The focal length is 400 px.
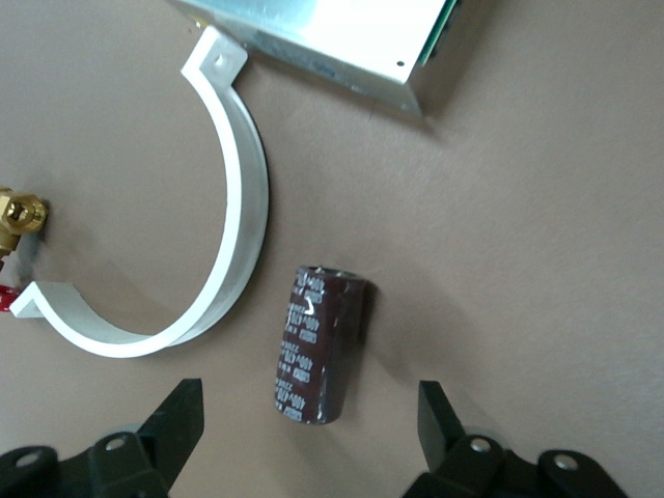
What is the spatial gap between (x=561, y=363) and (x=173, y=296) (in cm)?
18.8

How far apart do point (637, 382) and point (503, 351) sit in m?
0.05

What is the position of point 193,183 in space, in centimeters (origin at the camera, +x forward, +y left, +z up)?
(21.3, 7.5, 3.7)

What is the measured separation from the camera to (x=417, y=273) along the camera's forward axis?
0.17 m

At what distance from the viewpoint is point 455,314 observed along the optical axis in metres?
0.17

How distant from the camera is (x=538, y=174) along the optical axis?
0.510ft

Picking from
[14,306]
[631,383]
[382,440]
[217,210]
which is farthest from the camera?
[14,306]

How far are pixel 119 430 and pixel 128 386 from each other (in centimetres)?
2.7

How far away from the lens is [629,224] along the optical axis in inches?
5.71

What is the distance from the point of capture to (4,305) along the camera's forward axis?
24.1 centimetres

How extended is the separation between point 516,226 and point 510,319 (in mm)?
37

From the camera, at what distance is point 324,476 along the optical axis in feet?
0.62

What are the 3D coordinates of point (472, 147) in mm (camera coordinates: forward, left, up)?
(164, -56, 43)

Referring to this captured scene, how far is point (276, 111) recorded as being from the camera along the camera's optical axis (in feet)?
0.64

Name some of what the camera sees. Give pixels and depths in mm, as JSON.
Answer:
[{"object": "brass fitting", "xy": [21, 213], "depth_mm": 243}, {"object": "dark brown capacitor", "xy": [320, 343], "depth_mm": 160}, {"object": "white curved clamp", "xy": [229, 239], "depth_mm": 178}]

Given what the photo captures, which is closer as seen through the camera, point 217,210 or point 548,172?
point 548,172

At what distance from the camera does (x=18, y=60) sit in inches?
10.28

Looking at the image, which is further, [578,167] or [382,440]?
[382,440]
